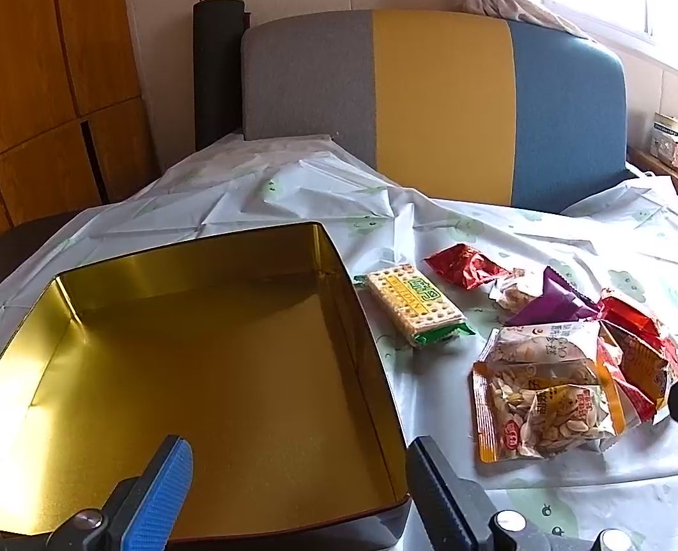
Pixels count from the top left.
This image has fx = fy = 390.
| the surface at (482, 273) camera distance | 338 mm |
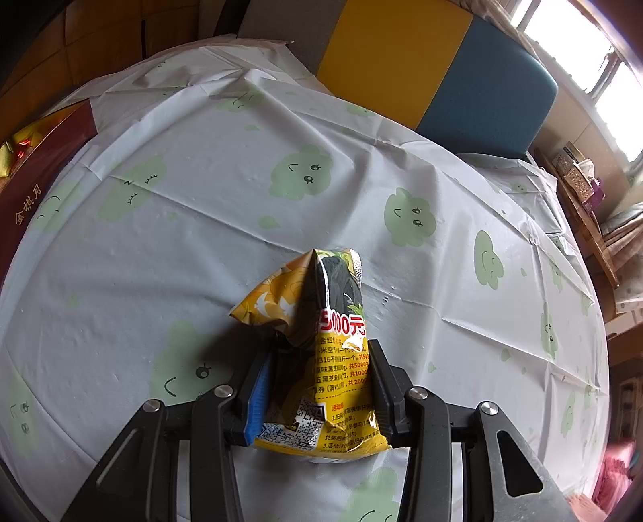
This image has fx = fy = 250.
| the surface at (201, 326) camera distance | 115 mm |
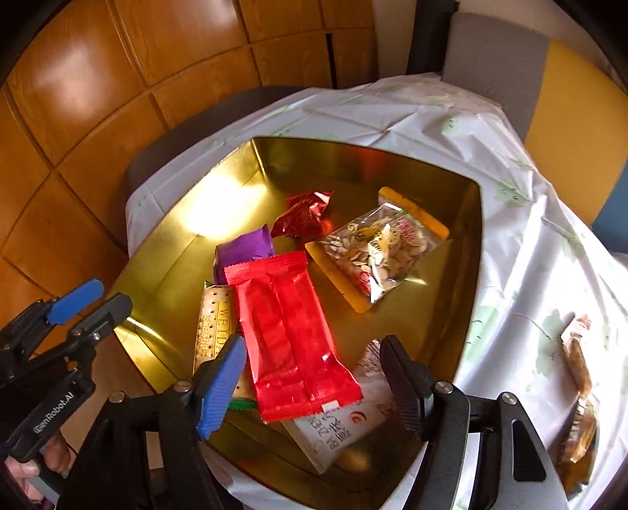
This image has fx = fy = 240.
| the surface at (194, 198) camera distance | 237 mm |
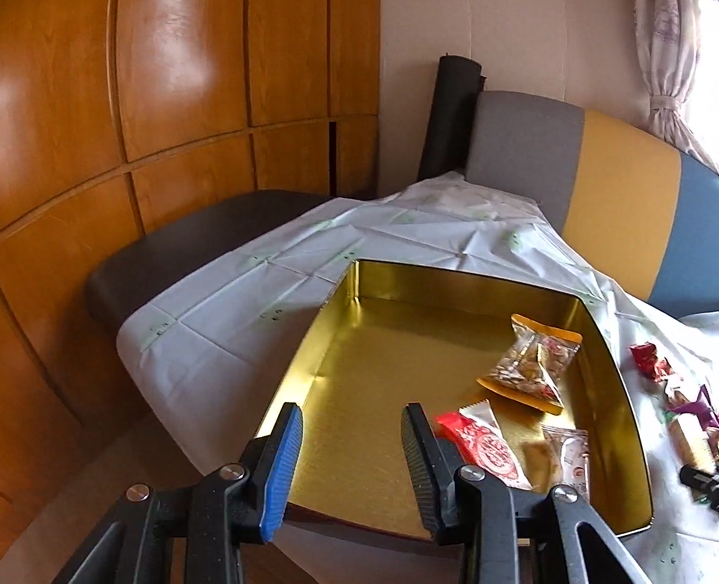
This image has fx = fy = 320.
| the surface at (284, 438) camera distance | 87 mm |
